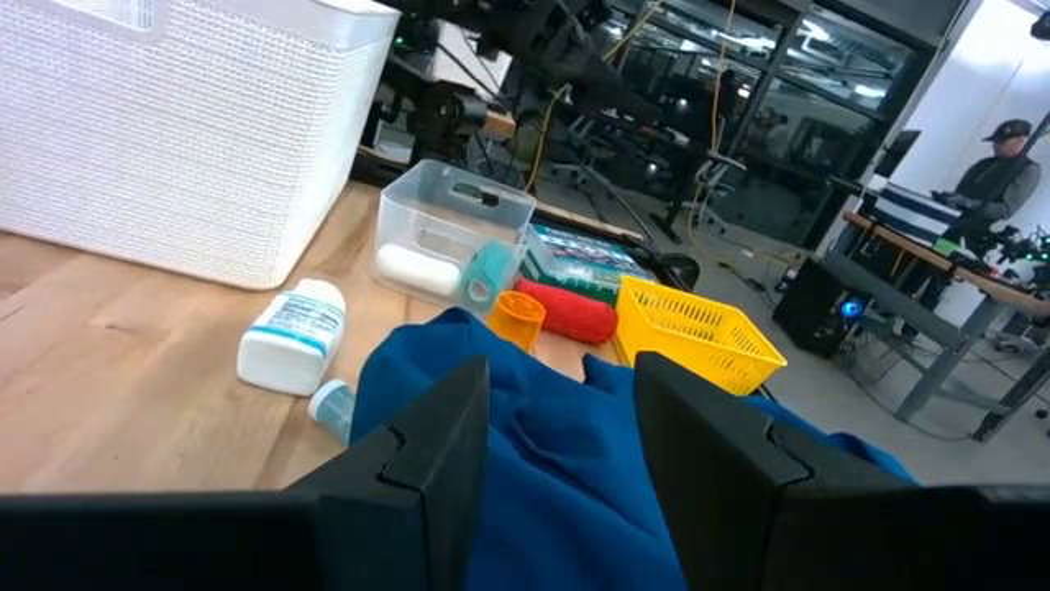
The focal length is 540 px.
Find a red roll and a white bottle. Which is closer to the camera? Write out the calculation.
Red roll: at (581, 319), depth: about 51.4 cm
White bottle: at (289, 342), depth: about 31.3 cm
Comparison: 31.3 < 51.4
Closer to the camera: white bottle
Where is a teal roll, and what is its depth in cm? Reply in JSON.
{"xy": [489, 268], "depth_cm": 48.4}
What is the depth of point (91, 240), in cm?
37.6
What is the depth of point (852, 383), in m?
2.981
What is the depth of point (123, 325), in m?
0.330
